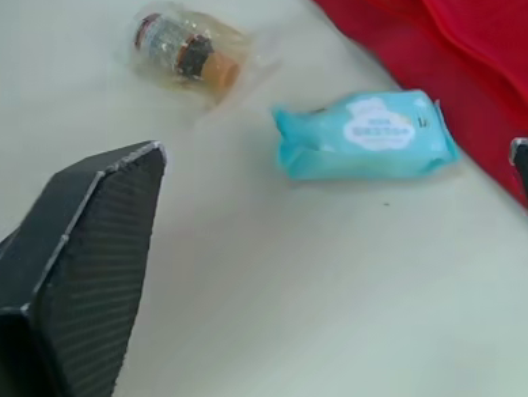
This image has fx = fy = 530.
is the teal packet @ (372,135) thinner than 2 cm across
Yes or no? No
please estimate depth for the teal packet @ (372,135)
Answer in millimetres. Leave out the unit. 276
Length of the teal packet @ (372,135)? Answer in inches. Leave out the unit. 3.5
